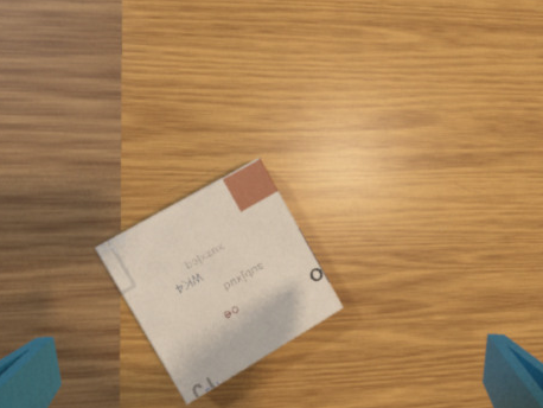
The spot at pixel <343, 367> appears at a camera distance of 267 millimeters.
From the spot at pixel <343, 367> to the box at pixel <219, 279> it is 87 millimeters.
From the lens, the box at pixel <219, 279> is about 233 millimeters away.
The spot at pixel <446, 333> lies at roughly 271 millimeters from the camera.
Taking depth into account, the spot at pixel <319, 77> and the spot at pixel <129, 160> are 106 millimeters apart.
The camera is separated from the spot at pixel <129, 160> by 253 millimeters.
